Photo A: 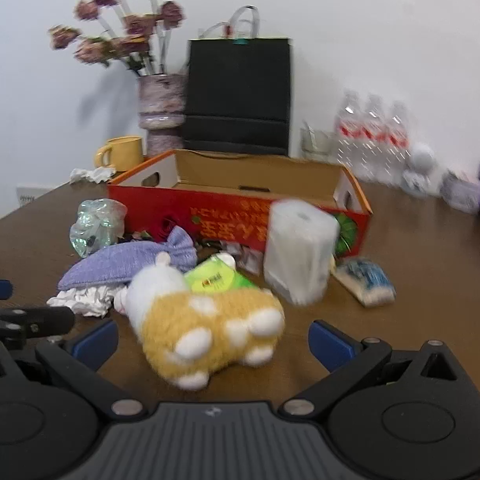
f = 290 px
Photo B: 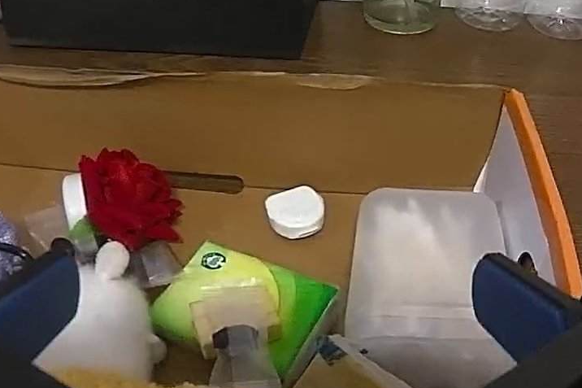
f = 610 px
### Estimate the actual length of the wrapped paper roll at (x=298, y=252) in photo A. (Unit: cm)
About 9.9 centimetres, I think.

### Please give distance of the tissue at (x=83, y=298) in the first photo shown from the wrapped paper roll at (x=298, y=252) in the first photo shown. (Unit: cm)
19.7 centimetres or so.

